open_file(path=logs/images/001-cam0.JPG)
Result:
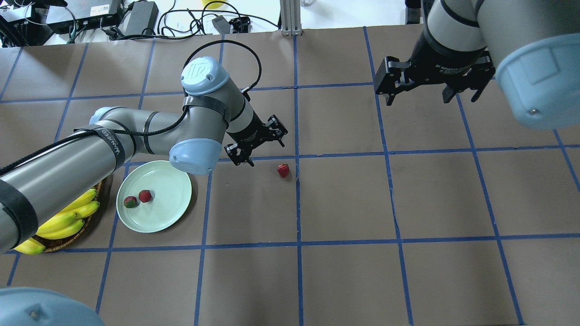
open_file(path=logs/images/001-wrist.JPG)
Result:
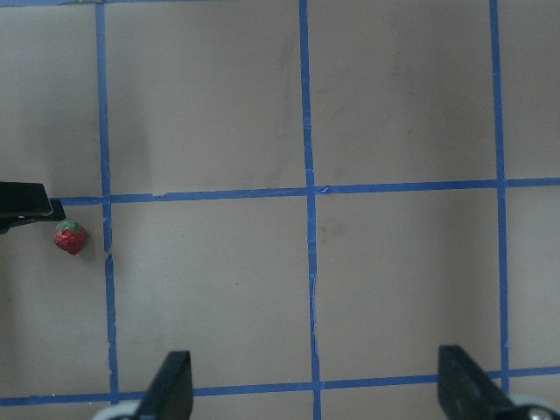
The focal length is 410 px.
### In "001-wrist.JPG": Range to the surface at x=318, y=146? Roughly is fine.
Around 0.49 m

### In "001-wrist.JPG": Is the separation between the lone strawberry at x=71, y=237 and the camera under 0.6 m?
Yes

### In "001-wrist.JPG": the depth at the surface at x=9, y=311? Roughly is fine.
Around 0.48 m

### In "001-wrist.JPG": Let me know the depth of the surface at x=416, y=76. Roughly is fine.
Around 0.49 m

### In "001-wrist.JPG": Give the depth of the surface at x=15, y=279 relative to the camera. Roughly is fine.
Around 0.48 m

